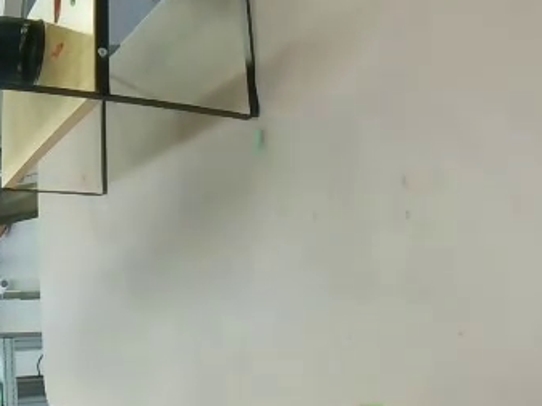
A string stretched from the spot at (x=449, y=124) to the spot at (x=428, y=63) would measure 4.7 cm.
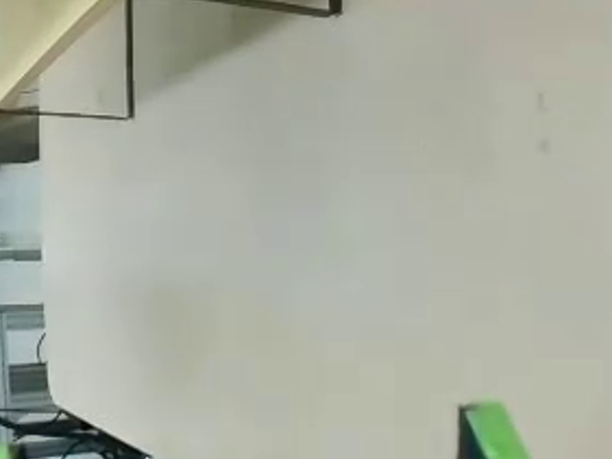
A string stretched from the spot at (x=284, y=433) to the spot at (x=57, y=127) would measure 70.7 cm.
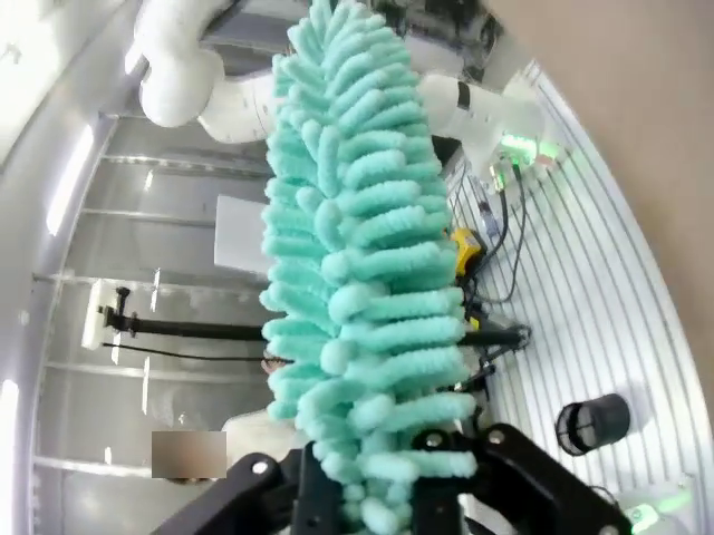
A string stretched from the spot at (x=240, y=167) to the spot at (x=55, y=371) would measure 216.3 cm.
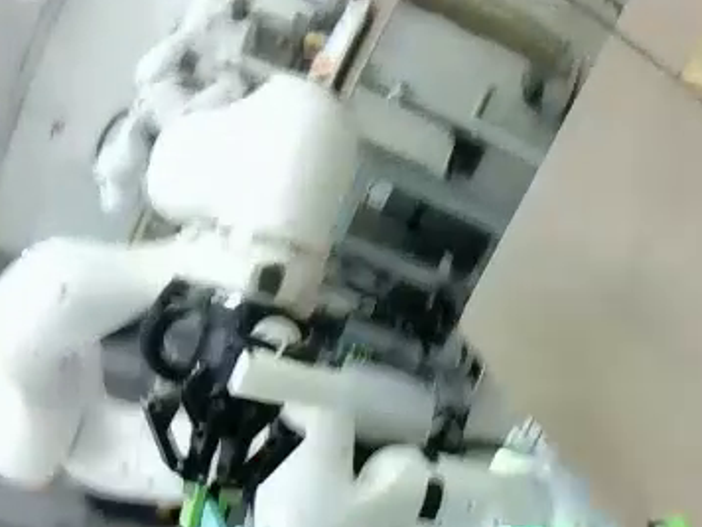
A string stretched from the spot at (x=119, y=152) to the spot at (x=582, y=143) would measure 150.6 cm.
